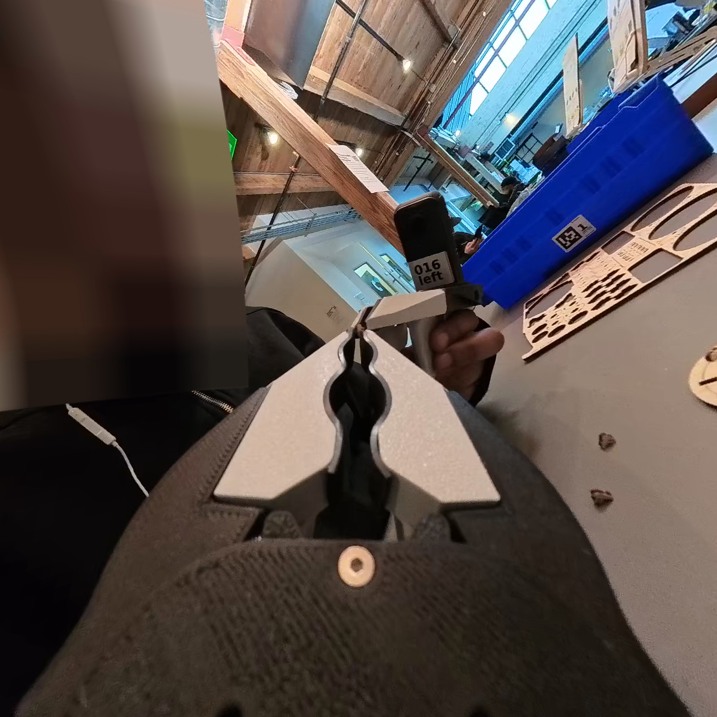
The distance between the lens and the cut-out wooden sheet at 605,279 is 29.2 centimeters.
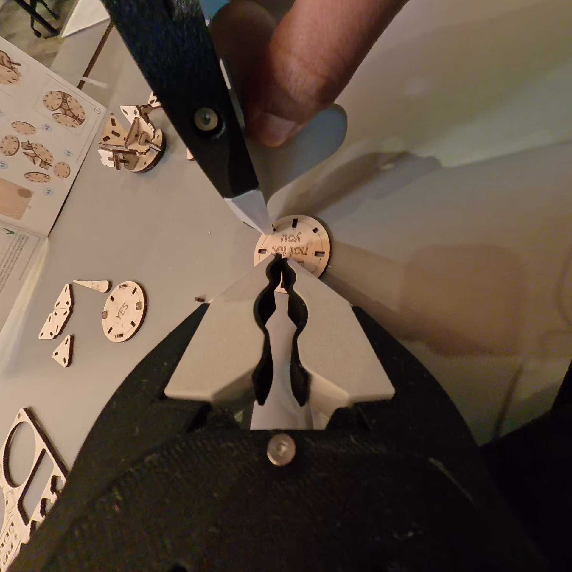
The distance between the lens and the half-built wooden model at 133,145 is 21.6 centimeters.
